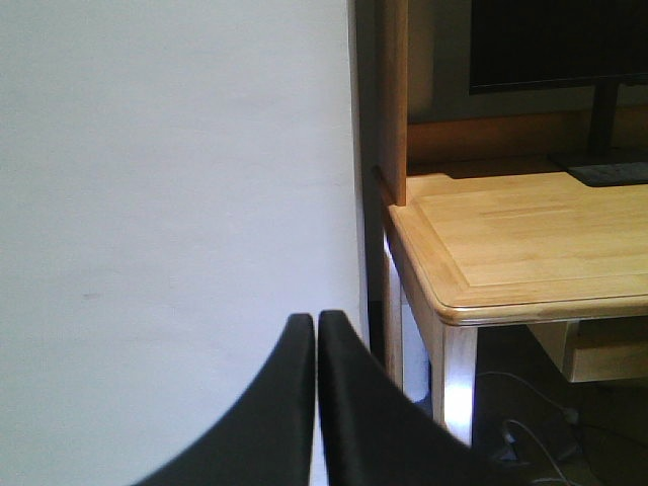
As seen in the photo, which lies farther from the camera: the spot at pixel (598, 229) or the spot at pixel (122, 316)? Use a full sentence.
Between the spot at pixel (598, 229) and the spot at pixel (122, 316), the one lying at greater depth is the spot at pixel (122, 316).

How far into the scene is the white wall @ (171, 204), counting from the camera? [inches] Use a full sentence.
From the viewpoint of this photo, the white wall @ (171, 204) is 30.8 in away.

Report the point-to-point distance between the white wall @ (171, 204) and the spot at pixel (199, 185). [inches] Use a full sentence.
A string stretched from the white wall @ (171, 204) to the spot at pixel (199, 185) would measure 2.2 in.

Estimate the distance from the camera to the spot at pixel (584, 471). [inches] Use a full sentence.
As far as I can tell, the spot at pixel (584, 471) is 45.8 in from the camera.

